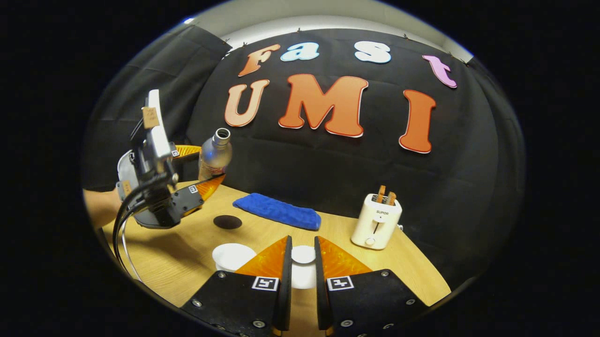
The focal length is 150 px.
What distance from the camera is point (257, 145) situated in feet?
2.23

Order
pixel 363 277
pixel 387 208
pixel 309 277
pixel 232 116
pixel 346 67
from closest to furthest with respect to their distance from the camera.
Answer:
pixel 363 277, pixel 309 277, pixel 387 208, pixel 346 67, pixel 232 116

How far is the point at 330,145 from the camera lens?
56.2 centimetres

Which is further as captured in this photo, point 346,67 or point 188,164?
point 188,164

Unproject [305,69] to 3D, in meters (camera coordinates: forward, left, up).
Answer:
(0.557, -0.019, 0.563)

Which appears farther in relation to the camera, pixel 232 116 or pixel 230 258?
pixel 232 116

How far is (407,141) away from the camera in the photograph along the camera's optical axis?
43.0 cm

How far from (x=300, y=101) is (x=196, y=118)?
82.0 cm

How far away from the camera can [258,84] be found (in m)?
0.66

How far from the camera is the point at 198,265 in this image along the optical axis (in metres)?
0.20

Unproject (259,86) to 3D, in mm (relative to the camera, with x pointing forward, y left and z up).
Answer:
(654, 222, 520)

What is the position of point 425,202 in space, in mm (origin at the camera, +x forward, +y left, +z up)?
(433, -500, -141)

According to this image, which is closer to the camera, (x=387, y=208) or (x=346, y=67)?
(x=387, y=208)

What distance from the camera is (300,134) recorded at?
59.9 cm

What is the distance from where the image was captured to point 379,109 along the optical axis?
456 millimetres

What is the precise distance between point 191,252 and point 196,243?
0.150 ft

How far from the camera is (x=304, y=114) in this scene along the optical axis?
58.0 cm

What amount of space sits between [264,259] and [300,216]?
1.484 ft

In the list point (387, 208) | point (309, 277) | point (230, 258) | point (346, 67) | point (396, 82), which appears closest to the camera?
point (309, 277)

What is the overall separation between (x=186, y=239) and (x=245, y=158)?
1.716 ft

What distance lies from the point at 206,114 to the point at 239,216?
82.7 centimetres

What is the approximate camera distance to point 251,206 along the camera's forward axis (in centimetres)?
54.8

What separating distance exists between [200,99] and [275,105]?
2.434 feet
